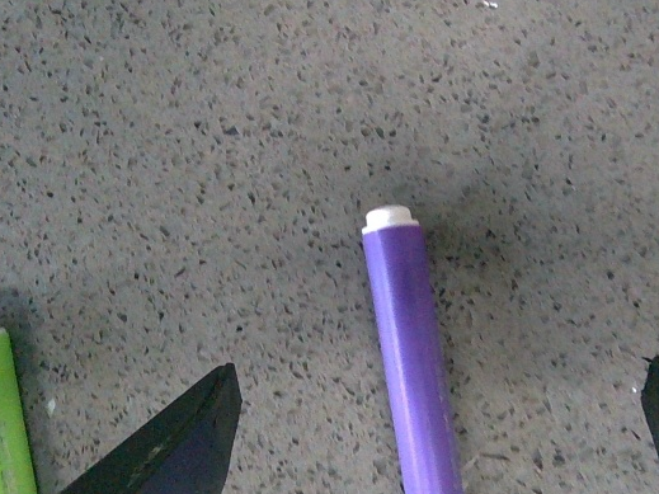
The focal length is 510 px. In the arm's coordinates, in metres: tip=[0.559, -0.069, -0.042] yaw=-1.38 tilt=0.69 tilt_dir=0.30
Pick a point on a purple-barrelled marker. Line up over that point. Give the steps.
Purple-barrelled marker: pixel (392, 234)
Going straight down, the gripper lands at: (430, 375)
Error right in the picture ≈ -0.010 m
Error up in the picture ≈ 0.037 m
Picture right, in the arm's axes = (cos(yaw), sin(yaw)) = (cos(-1.38), sin(-1.38)) = (0.190, -0.982)
Picture up, in the arm's axes = (-sin(yaw), cos(yaw)) = (0.982, 0.190)
Move = error right · picture right + error up · picture up = -0.010 · (0.190, -0.982) + 0.037 · (0.982, 0.190) = (0.034, 0.017) m
Goal = tip + move = (0.559, -0.069) + (0.034, 0.017) = (0.593, -0.052) m
Distance to move = √(0.034² + 0.017²) = 0.038 m
Lined up already (within 0.02 m)? 0.038 ≥ 0.02, so no
